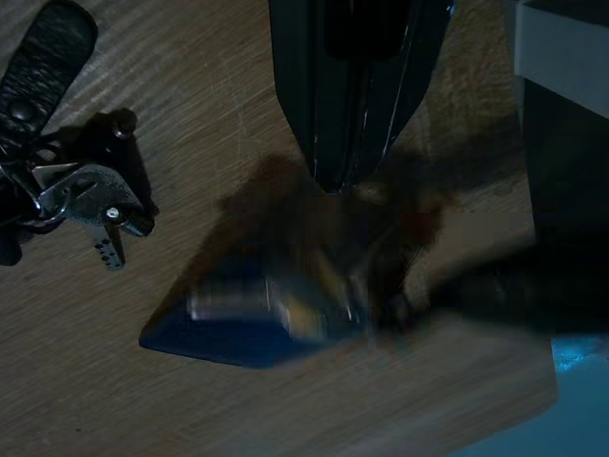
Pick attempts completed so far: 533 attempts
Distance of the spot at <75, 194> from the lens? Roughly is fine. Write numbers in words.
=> one hundred twenty-four millimetres
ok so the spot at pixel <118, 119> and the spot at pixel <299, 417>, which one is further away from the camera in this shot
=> the spot at pixel <299, 417>
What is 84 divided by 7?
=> 12
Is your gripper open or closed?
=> The gripper looks closed or nearly closed, with its jaws close together.
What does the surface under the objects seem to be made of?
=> Wood or wood-look material
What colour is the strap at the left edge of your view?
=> Black
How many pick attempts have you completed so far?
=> 533 attempts
